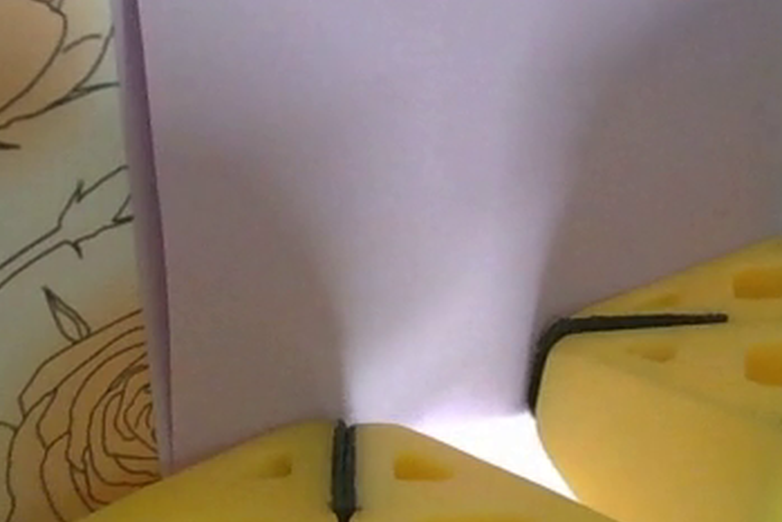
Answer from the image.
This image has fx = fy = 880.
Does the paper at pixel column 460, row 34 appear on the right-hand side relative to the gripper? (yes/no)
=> Yes
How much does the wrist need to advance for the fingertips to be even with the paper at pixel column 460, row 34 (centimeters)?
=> 1.8 centimeters
